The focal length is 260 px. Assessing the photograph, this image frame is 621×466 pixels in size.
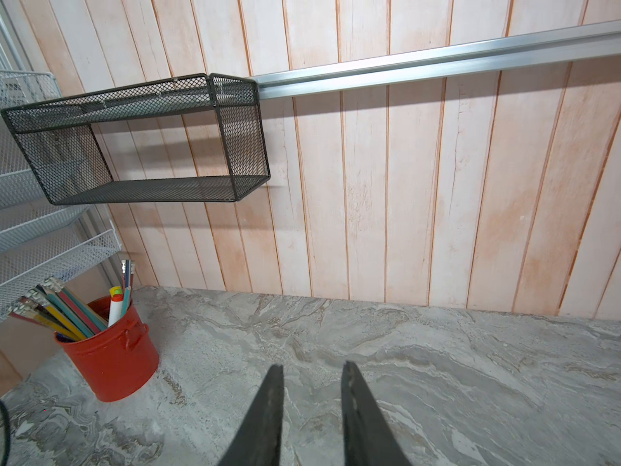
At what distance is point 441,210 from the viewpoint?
42.6 cm

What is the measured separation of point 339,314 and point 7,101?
673mm

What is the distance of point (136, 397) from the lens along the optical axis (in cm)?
40.1

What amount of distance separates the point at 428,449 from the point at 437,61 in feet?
1.40

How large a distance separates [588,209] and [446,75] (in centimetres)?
28.9

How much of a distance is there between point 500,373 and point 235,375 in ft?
1.28

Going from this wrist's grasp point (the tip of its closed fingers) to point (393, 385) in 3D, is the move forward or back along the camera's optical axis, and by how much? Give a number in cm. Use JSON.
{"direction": "forward", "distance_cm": 27.4}

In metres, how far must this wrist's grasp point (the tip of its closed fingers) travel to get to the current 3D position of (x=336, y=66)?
0.35

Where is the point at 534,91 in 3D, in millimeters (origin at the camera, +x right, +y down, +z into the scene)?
(296, -175, 336)

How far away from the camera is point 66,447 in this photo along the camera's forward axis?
13.80 inches

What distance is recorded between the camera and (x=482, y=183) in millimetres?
395

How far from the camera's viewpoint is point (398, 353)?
1.356 feet

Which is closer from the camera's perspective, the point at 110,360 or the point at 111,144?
the point at 110,360

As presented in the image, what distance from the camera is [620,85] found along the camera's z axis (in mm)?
313

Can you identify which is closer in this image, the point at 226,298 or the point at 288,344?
the point at 288,344

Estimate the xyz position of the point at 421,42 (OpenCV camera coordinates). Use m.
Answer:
(0.150, -0.239, 0.345)

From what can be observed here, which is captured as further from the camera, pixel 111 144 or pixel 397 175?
pixel 111 144

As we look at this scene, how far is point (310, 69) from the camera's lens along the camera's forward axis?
1.134ft

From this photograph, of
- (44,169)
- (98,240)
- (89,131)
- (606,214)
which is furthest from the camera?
(98,240)

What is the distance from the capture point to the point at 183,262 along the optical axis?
2.013 feet

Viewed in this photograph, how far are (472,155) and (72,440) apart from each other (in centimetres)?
67.2

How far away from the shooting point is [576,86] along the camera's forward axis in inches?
12.75

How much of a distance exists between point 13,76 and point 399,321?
0.77 metres

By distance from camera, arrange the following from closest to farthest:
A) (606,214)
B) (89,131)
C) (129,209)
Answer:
(606,214) → (89,131) → (129,209)

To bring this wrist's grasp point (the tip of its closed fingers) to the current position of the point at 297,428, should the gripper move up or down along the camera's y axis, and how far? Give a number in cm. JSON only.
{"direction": "down", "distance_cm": 18.4}

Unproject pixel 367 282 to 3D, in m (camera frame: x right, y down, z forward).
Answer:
(0.112, 0.090, 0.512)

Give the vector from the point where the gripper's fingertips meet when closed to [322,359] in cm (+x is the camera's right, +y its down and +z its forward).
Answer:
(1.7, 14.0, 32.5)
